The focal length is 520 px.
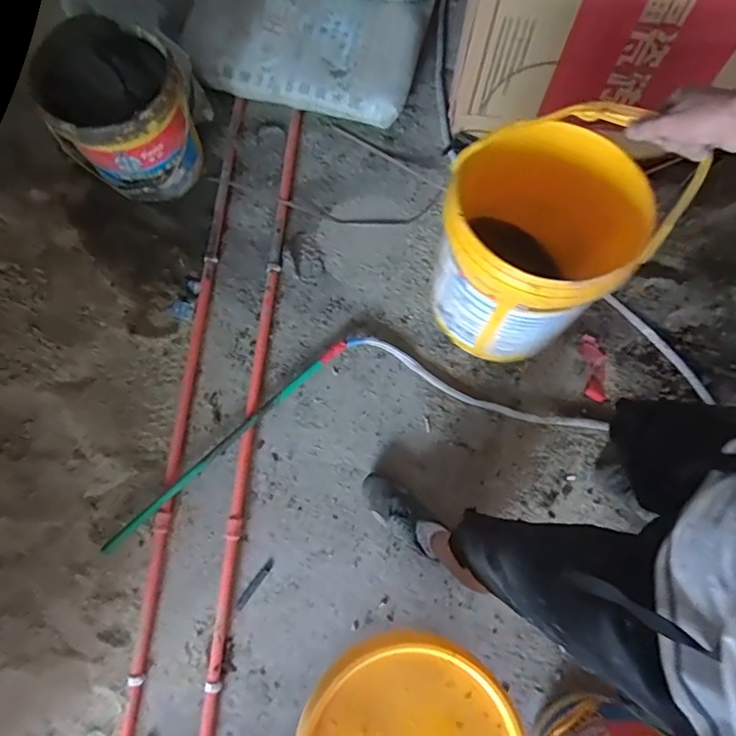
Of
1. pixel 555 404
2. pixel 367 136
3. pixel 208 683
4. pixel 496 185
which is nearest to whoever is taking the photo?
pixel 496 185

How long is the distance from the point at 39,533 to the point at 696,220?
6.101ft

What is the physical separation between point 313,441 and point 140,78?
0.938 m

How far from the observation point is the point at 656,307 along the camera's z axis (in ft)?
4.682

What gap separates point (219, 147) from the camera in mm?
1548

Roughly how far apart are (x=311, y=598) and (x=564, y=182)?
106.5 centimetres

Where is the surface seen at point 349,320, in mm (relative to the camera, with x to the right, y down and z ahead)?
(-50, -129, 1430)

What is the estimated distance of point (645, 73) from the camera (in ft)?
4.487

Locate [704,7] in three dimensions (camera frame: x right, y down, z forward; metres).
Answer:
(0.791, -0.847, 1.227)

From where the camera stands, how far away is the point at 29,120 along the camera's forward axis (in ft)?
4.621

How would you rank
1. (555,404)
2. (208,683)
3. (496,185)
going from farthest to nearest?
(555,404) → (208,683) → (496,185)

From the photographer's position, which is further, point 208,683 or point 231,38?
point 231,38

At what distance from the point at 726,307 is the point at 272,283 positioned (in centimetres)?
119.1

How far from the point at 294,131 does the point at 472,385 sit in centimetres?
94.5

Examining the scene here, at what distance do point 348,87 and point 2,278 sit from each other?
1042mm

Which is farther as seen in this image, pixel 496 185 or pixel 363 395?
pixel 363 395

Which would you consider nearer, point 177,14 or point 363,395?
point 363,395

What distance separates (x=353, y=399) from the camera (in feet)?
4.488

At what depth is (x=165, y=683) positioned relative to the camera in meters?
1.203

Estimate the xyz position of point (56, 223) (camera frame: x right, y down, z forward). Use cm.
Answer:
(-84.0, -38.9, 140.4)

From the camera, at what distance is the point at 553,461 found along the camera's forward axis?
1.337 meters

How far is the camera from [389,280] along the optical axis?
1.456 m

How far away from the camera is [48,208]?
140.3cm
